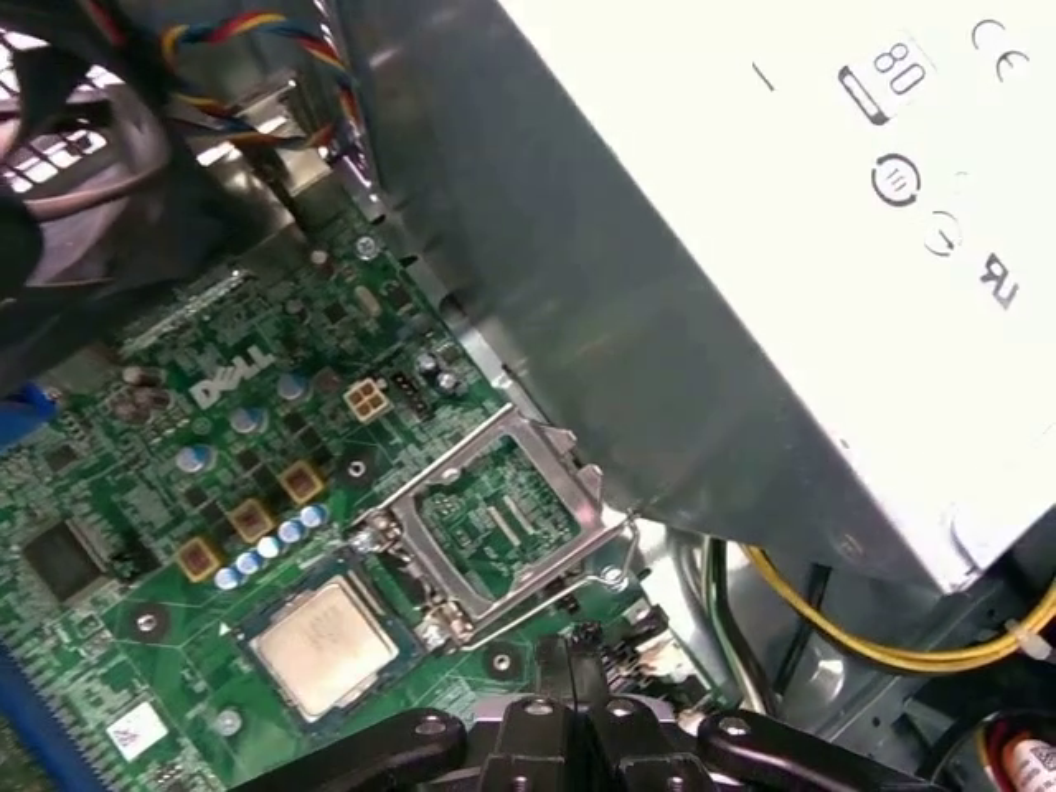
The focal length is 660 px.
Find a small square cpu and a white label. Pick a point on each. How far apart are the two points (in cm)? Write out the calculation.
Small square cpu: pixel (322, 644), depth: about 19.2 cm
White label: pixel (776, 249), depth: about 7.4 cm
Gap in the image plane: about 12.5 cm
Depth gap = 19.2 - 7.4 = 11.8 cm
Total distance = sqrt(gap in the image plane^2 + depth gap^2) = sqrt(12.5^2 + 11.8^2) = 17.2 cm
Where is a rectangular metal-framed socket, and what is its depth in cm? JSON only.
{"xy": [497, 525], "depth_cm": 20.7}
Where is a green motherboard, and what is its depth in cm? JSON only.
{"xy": [149, 497], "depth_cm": 19.5}
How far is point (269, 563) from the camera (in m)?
0.197
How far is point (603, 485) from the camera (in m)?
0.201
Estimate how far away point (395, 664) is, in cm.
19.6
